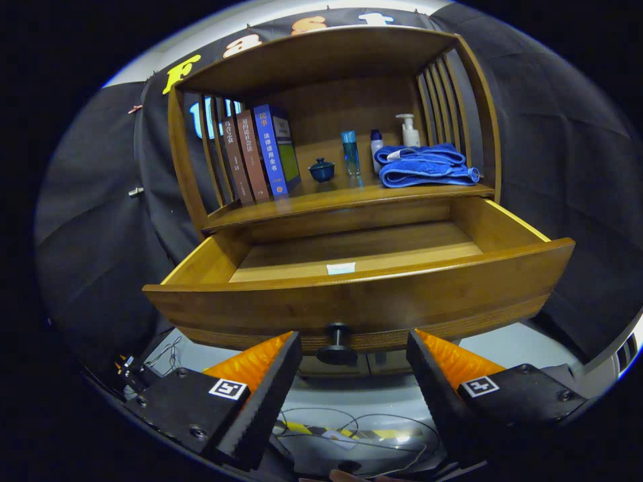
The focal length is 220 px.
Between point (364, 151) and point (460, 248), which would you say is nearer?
point (460, 248)

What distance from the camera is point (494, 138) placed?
224 mm

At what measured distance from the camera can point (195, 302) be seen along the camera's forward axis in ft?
0.611

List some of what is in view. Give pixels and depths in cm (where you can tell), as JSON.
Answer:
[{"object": "books", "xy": [252, 156], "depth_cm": 47.5}, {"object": "small lidded pot", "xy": [321, 170], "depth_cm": 52.7}, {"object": "small pale label", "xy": [341, 268]}, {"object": "drawer knob", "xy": [337, 343]}, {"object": "folded blue towel", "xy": [426, 166], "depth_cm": 32.0}, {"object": "countertop", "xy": [349, 197], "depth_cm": 35.7}]

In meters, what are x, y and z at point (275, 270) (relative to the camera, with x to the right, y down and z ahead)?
(-0.086, 0.062, 0.399)

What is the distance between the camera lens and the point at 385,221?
46.4 cm

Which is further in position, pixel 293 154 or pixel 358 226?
pixel 293 154

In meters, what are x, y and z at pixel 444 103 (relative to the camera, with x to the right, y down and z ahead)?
(0.260, -0.371, 0.345)

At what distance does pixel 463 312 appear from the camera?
0.496 ft

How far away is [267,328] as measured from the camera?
7.29 inches

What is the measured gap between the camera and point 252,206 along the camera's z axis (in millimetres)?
457

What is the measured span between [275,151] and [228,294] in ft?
1.362

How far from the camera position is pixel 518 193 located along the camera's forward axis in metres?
0.623

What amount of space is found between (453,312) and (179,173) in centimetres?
46.0

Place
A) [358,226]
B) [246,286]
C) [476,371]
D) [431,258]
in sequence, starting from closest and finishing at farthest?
[476,371] < [246,286] < [431,258] < [358,226]

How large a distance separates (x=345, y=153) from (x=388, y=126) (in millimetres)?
180

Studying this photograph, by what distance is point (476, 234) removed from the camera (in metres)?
0.318

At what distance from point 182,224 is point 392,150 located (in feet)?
4.056
